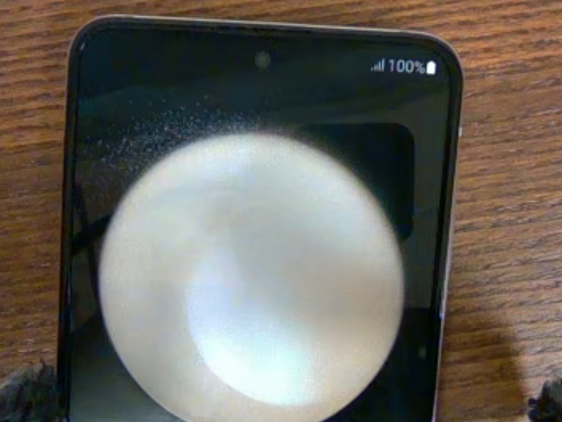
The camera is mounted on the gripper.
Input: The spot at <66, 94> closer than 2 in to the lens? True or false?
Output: False.
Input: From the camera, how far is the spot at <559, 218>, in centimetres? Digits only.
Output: 9.9
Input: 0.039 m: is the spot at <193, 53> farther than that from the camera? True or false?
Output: True.
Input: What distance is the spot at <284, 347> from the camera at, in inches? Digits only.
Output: 3.8
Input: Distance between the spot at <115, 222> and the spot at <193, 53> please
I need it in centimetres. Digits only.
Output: 3.4
